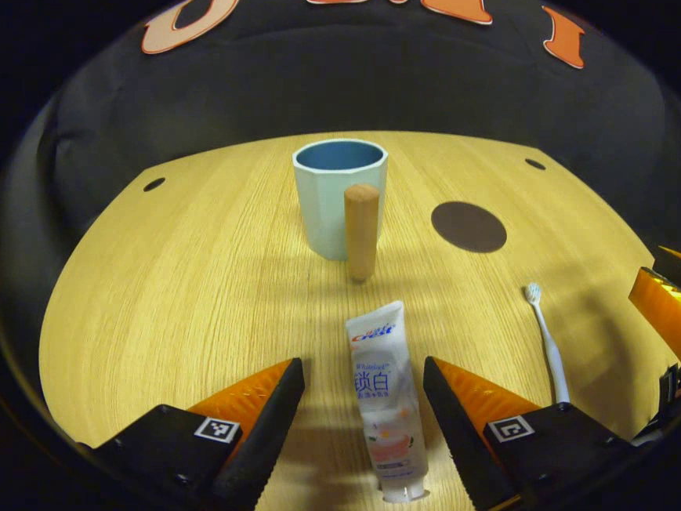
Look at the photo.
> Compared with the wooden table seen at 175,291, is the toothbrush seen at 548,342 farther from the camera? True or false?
False
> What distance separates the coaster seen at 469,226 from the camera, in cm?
26.1 cm
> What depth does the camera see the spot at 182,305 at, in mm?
199 mm
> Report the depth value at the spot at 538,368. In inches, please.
5.3 in
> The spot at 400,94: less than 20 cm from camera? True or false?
False
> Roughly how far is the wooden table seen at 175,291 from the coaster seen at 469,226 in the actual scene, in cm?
32.8 cm
